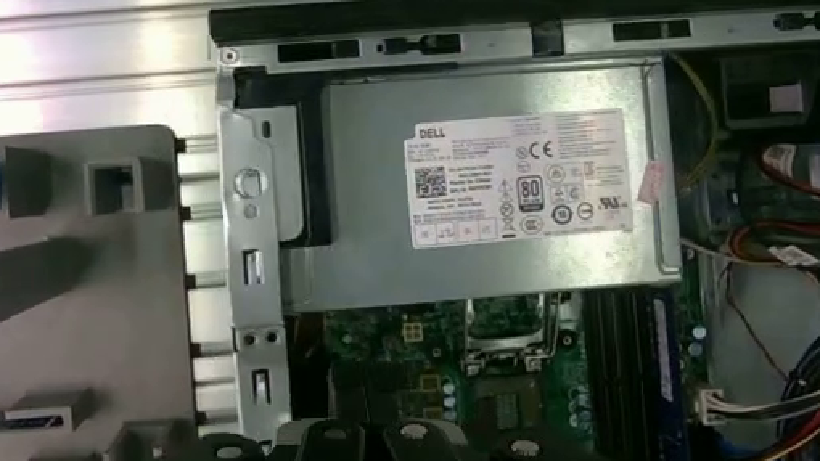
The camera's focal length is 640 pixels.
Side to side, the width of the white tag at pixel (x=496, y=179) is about 0.04 metres.
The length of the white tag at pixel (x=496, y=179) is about 0.08 metres.
